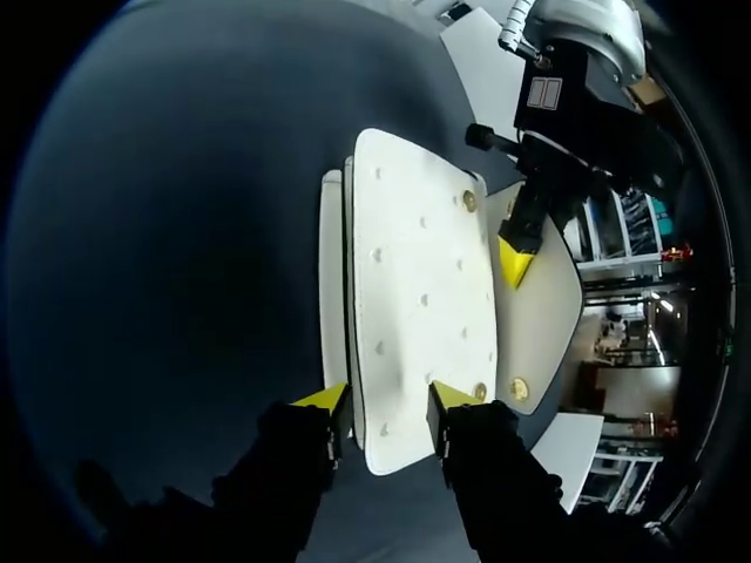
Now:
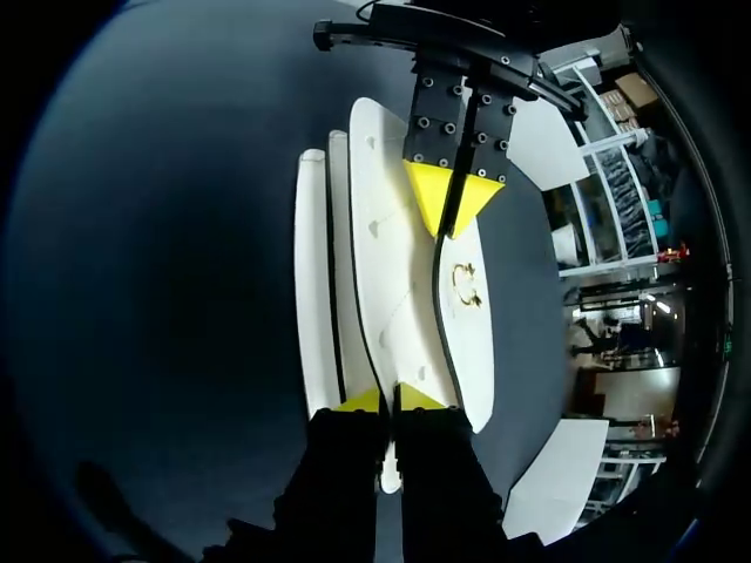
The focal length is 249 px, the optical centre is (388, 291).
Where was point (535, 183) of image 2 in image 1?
hidden
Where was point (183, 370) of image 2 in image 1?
[216, 366]
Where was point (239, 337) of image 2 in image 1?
[268, 336]
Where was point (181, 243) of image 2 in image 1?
[211, 253]
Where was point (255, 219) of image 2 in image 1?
[278, 231]
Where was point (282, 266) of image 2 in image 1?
[304, 273]
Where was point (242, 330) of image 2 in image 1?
[270, 330]
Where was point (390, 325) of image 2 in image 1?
[400, 327]
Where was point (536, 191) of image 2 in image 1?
hidden
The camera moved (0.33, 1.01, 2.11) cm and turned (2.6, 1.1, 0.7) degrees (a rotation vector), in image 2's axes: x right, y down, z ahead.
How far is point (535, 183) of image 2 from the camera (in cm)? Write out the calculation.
Match in image 1: hidden, so can't triangulate
Estimated depth ≈ 46.8 cm
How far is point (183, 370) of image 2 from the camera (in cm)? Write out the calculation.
Match in image 1: (216, 366)
Lens distortion: too large to triangulate
Estimated depth ≈ 9.2 cm
